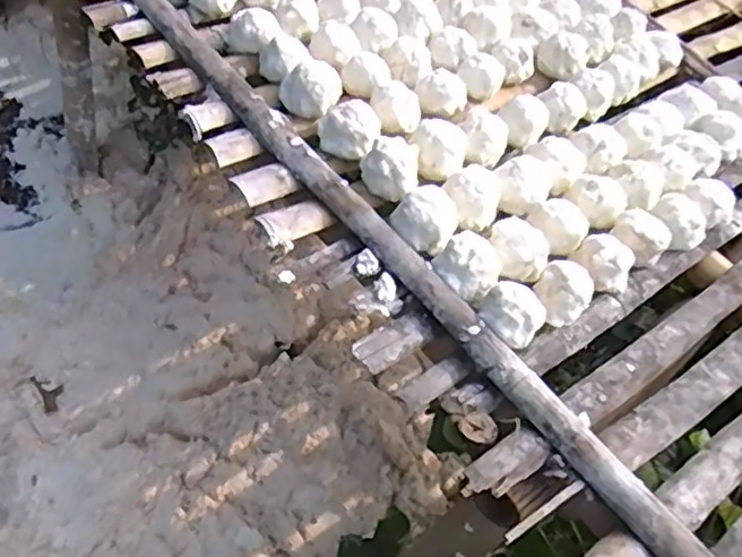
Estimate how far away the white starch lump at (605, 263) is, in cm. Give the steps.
Endpoints: (584, 238), (625, 290)
Real span ≈ 8.1 cm
Apparent span = √((625 - 584)² + (290 - 238)²) = 66 px
Focal length ≈ 700 px
Distance = focal length × real span / apparent span = 700 × 8.1 / 66 = 85.9 cm
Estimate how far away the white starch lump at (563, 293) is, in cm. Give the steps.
Endpoints: (560, 259), (560, 327)
Real span ≈ 8.0 cm
Apparent span = 327 - 259 = 68 px
Distance = focal length × real span / apparent span = 700 × 8.0 / 68 = 82.4 cm
